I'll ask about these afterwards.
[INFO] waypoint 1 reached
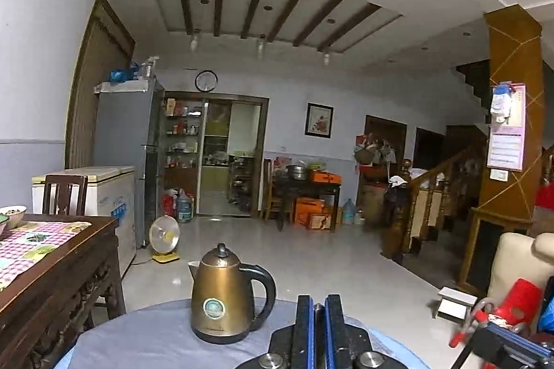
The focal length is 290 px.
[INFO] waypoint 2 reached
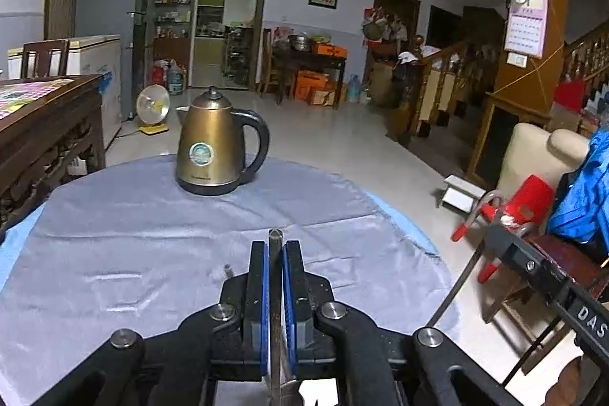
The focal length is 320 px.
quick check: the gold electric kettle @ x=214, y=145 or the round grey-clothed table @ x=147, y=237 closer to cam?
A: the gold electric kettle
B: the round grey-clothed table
B
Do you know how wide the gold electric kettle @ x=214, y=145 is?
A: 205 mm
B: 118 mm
A
